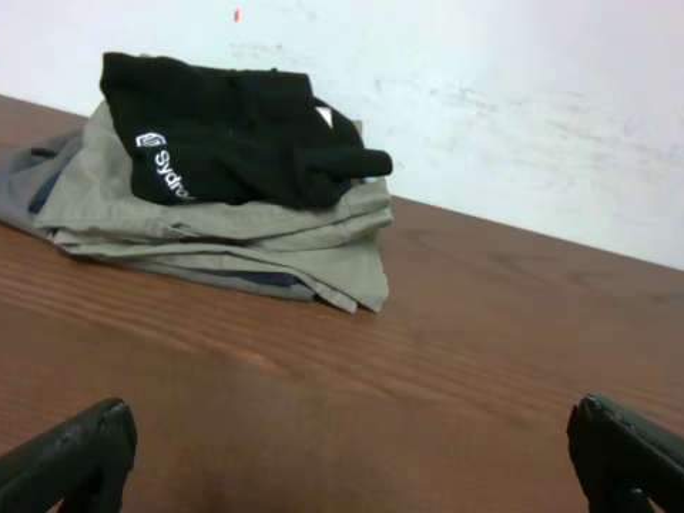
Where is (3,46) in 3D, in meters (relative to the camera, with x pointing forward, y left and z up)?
(0.587, 0.424, 0.264)

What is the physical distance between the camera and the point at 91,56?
581 mm

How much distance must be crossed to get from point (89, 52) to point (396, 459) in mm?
594

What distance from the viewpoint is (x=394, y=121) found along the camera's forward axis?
576 mm

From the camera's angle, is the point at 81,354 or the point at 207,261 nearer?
the point at 81,354

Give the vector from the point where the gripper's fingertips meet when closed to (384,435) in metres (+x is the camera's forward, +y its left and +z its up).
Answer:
(0.204, -0.026, -0.082)

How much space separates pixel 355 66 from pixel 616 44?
0.965 ft

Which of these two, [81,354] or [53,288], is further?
[53,288]

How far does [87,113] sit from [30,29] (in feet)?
0.360

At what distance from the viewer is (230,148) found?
369 millimetres

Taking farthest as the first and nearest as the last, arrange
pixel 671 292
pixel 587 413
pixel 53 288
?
pixel 671 292 → pixel 53 288 → pixel 587 413

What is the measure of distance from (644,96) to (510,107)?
153 millimetres

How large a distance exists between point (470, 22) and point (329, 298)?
0.358m

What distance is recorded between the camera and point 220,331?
34.5 centimetres

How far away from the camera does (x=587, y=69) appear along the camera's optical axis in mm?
521

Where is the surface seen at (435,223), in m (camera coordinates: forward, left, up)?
(0.583, -0.118, 0.042)

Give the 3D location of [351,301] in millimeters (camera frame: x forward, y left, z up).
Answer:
(391, -8, -38)

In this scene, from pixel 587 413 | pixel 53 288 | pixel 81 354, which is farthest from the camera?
pixel 53 288

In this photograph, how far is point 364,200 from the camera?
1.259ft

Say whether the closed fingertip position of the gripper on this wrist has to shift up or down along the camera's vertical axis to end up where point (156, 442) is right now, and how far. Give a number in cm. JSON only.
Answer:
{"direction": "down", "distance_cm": 7.1}

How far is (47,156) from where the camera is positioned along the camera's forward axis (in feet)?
1.472

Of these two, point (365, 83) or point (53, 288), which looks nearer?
point (53, 288)

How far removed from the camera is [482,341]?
0.403 metres

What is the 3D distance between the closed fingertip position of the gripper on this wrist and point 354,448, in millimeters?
209

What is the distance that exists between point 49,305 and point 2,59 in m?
0.450

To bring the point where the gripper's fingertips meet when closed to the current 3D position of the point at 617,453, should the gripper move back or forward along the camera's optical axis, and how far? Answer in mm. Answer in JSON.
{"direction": "back", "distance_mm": 17}

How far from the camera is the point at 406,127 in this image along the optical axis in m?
0.578
